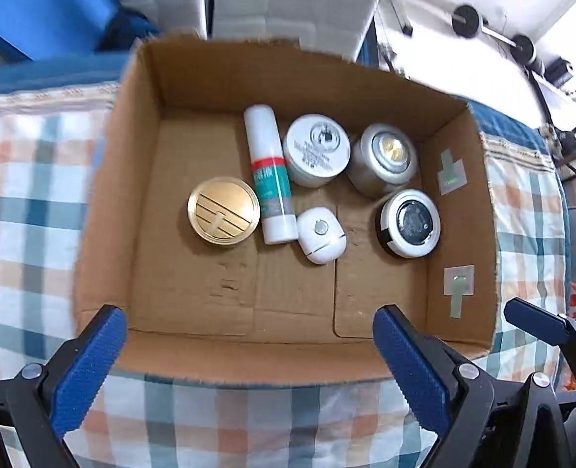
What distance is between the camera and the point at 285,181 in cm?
28.1

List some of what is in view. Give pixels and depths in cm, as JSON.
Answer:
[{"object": "box", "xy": [142, 160], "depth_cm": 24.9}, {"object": "plaid cloth", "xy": [14, 229], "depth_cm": 23.1}]

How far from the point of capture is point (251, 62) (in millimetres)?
232

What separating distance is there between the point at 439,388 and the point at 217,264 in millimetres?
235

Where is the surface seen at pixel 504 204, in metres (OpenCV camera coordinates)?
(0.342, -0.040, 0.380)

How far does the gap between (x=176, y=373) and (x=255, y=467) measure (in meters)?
0.19

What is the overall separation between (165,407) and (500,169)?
1.789ft

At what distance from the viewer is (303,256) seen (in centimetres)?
30.0

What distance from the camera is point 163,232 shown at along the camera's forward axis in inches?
10.66

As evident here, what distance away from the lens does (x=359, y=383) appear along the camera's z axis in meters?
0.29

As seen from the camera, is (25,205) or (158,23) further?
(158,23)

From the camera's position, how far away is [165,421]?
23.8 centimetres

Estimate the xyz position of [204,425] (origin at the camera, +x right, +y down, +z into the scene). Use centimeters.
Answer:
(-7.5, 19.1, 24.6)

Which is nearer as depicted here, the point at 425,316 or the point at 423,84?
the point at 423,84

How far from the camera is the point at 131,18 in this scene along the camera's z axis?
0.55 meters

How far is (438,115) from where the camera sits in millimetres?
291

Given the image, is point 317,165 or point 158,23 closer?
point 317,165

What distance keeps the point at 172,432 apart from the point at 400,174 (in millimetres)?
340
